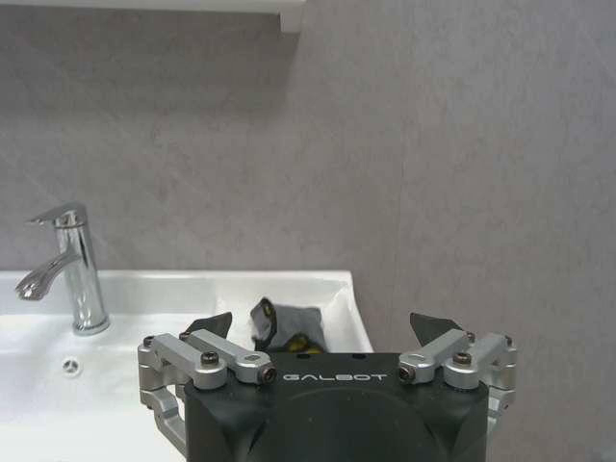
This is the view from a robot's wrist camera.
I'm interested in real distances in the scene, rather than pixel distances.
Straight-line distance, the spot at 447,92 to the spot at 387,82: 9.5 cm.
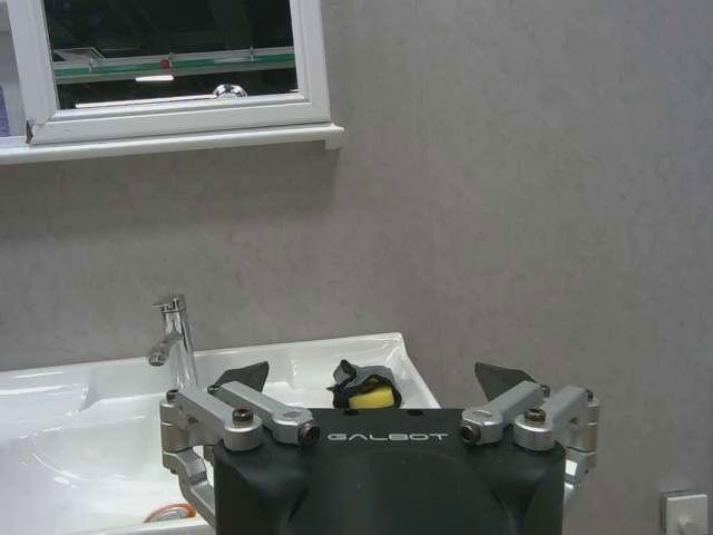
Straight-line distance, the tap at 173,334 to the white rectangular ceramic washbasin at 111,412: 18.1 cm.
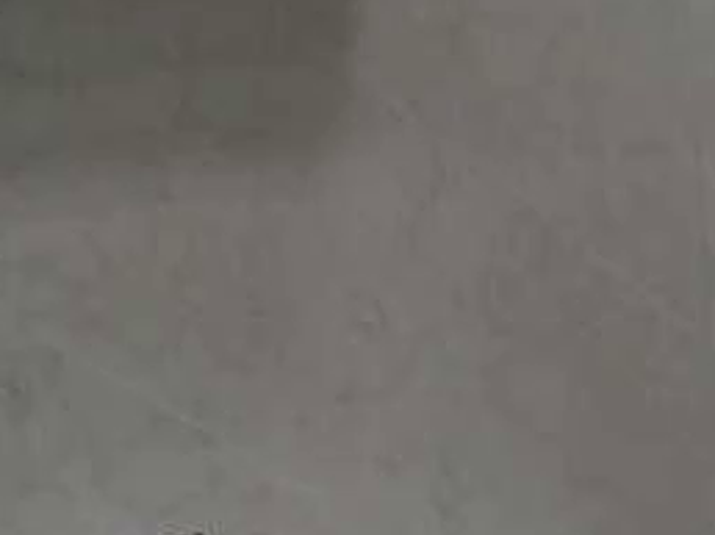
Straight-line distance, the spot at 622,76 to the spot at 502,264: 12.0 cm.
